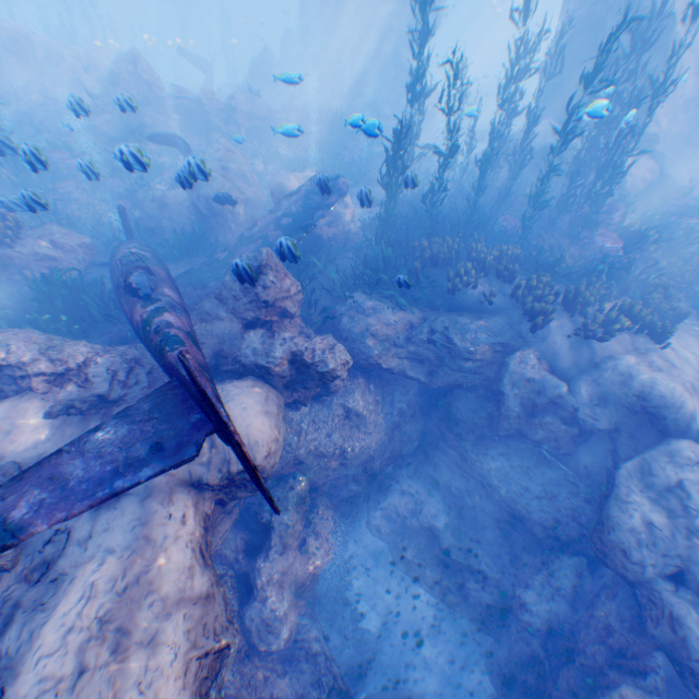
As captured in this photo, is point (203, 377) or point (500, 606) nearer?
point (203, 377)

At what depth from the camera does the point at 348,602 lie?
13375 mm

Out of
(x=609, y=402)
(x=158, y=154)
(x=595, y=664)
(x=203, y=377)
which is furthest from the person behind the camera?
(x=158, y=154)

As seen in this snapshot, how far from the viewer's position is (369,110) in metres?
27.2

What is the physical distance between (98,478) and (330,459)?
19.6ft

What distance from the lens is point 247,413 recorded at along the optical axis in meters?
6.05

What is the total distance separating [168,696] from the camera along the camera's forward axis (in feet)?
12.4

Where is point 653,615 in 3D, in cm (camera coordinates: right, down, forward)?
(530, 464, 609)

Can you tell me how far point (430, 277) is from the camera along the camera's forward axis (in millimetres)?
10750

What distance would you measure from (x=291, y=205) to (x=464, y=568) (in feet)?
40.8

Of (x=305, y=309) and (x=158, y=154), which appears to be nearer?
(x=305, y=309)

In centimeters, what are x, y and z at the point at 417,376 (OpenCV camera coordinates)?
(190, 75, 973)

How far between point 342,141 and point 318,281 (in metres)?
14.4

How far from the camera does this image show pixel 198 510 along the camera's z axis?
541cm

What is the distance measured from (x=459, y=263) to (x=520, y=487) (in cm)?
667

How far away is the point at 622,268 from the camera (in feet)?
34.7

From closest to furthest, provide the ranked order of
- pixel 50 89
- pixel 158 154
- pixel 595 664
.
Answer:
pixel 595 664 → pixel 158 154 → pixel 50 89

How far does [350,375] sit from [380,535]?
19.4 ft

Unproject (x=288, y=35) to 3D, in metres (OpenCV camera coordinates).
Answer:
(-5.87, -30.41, 33.84)

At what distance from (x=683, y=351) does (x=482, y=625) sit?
957 cm

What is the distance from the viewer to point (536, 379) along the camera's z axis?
8.97 metres

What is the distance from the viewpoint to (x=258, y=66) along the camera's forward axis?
92.1 feet

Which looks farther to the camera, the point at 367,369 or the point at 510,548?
the point at 510,548
